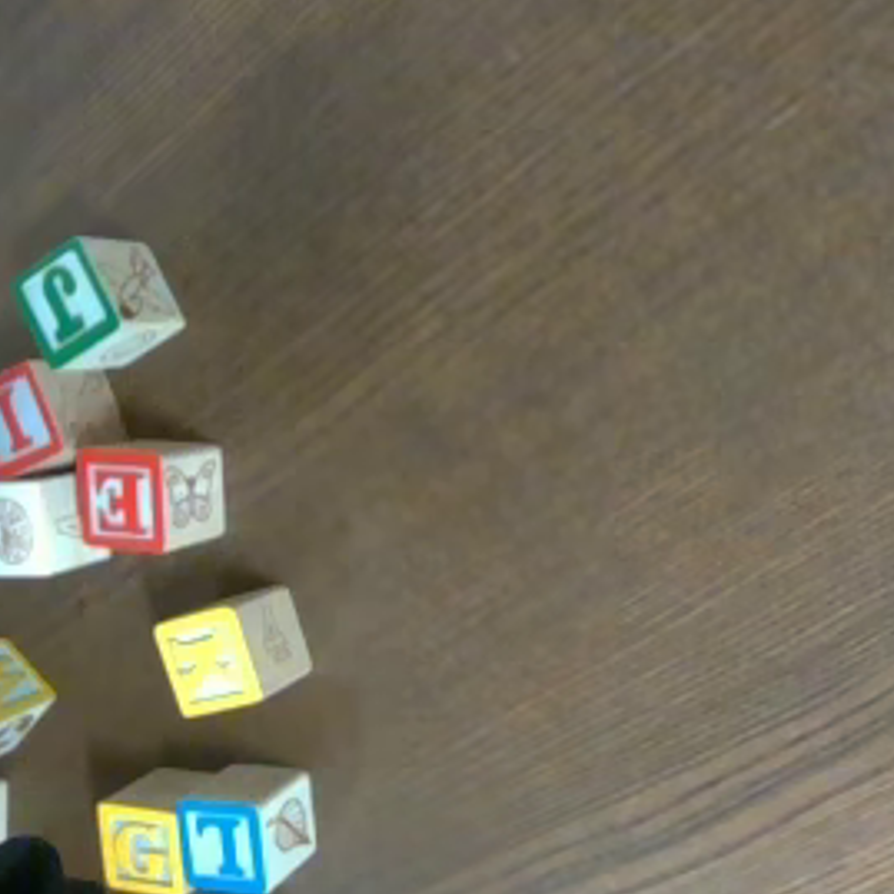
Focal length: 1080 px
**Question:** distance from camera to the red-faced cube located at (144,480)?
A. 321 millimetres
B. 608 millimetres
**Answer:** A

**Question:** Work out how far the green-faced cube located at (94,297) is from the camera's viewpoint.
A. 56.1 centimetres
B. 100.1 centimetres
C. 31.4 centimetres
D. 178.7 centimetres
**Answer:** C

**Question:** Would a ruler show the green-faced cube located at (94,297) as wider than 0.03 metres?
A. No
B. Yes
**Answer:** B

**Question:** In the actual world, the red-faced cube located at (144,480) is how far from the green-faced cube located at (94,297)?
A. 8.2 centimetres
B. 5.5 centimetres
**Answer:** B

